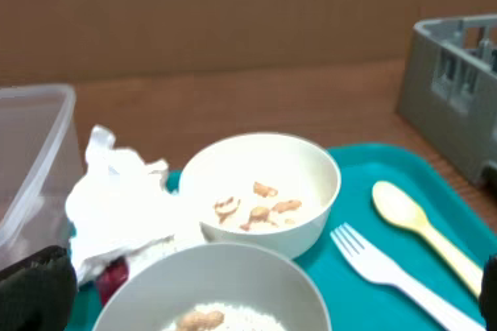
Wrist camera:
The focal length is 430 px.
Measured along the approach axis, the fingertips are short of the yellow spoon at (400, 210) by 8 in.
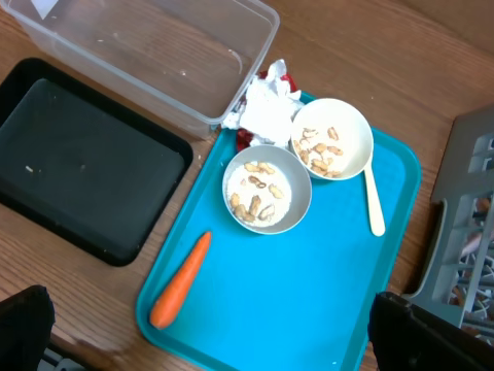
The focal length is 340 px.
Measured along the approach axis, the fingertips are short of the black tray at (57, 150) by 14 in.
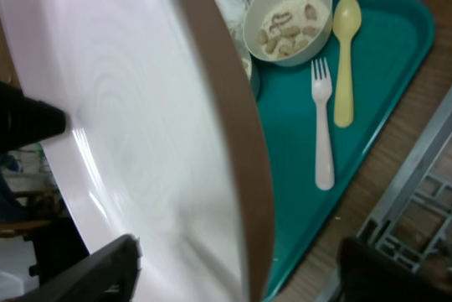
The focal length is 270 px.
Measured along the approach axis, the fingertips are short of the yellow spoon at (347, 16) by 11 in.
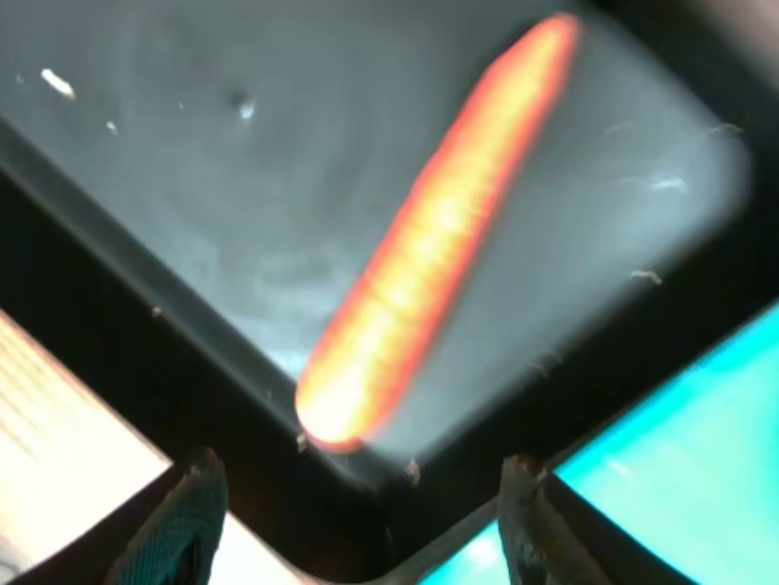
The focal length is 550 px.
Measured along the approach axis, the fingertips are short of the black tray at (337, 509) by 3 in.
